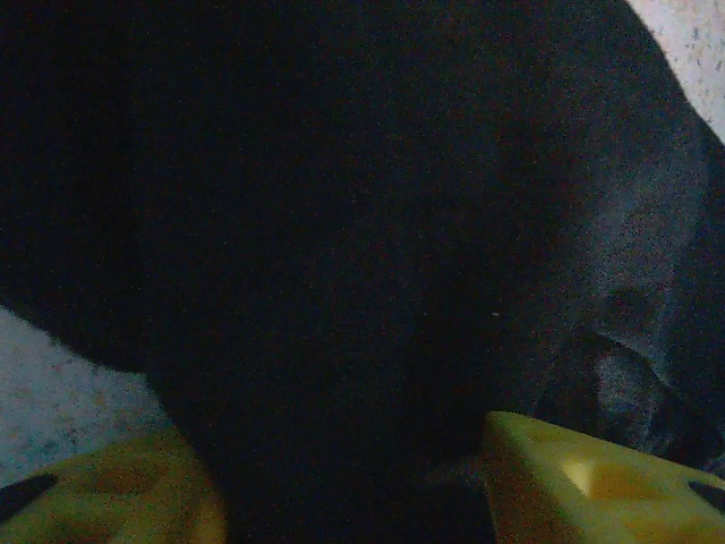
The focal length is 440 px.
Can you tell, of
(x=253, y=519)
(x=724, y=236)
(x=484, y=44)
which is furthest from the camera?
(x=724, y=236)

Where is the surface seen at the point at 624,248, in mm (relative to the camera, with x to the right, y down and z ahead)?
(81, -7, 135)

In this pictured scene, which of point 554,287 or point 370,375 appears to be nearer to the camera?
point 370,375

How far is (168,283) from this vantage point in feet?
0.239

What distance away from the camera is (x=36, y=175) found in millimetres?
67

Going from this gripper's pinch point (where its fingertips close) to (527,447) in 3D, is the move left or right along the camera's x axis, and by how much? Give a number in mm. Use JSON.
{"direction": "right", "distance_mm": 26}

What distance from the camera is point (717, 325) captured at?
171mm

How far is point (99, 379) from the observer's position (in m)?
0.077

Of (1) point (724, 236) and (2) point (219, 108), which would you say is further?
(1) point (724, 236)

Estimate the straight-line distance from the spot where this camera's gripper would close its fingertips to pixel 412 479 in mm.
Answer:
15

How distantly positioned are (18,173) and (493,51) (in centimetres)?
9.7

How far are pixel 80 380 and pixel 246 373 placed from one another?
0.030 m

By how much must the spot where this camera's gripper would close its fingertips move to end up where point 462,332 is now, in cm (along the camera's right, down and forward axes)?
(2.1, -2.0, 0.7)

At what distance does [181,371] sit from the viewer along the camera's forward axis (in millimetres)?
72

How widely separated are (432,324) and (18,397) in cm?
7.7

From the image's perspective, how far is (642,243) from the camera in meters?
0.140

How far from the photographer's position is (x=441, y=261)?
4.00 inches

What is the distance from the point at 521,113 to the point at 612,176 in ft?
0.115

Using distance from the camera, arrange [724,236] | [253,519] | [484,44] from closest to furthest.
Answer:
[253,519]
[484,44]
[724,236]

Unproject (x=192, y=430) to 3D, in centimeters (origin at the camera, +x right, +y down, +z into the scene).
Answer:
(-2.8, 2.6, 7.2)

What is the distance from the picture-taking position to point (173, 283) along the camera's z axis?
7.3 centimetres

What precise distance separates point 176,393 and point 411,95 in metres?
0.074

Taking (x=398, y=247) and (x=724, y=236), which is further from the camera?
(x=724, y=236)

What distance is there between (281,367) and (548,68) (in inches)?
3.88

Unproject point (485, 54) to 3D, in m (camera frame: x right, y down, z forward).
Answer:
(0.028, -0.050, 0.101)

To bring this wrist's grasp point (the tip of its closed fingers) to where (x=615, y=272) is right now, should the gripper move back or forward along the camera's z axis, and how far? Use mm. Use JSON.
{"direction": "forward", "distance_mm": 40}

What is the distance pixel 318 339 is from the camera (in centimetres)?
7.7
